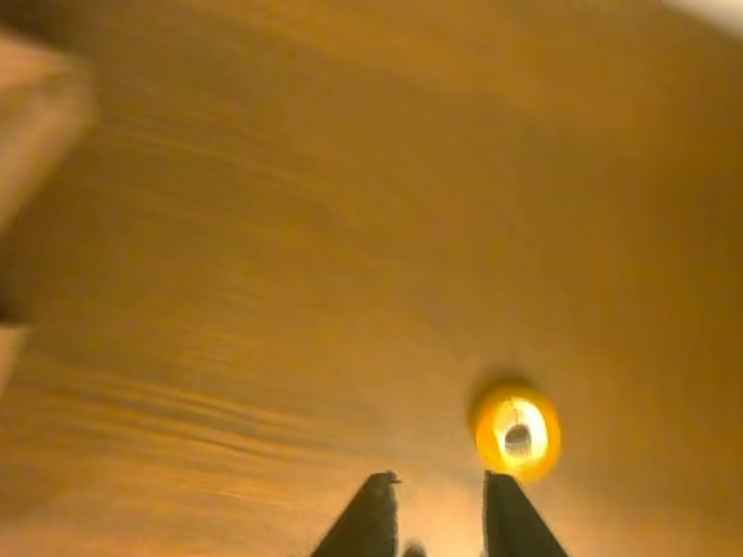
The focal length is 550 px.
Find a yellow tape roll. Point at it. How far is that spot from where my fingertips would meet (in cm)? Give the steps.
Where the fingertips would meet: at (441, 499), depth ≈ 9.5 cm
Yellow tape roll: at (512, 416), depth ≈ 37.2 cm
Ahead = object depth − fingertip depth = 37.2 − 9.5 = 27.7 cm
Right of the fingertips ≈ 4.8 cm
Down from the fingertips ≈ 4.5 cm
Straight-line distance = √(ahead² + right² + down²) = √(27.7² + 4.8² + 4.5²) = 28.5 cm
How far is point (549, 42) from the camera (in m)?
0.418
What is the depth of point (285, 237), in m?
0.355
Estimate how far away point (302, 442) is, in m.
0.347
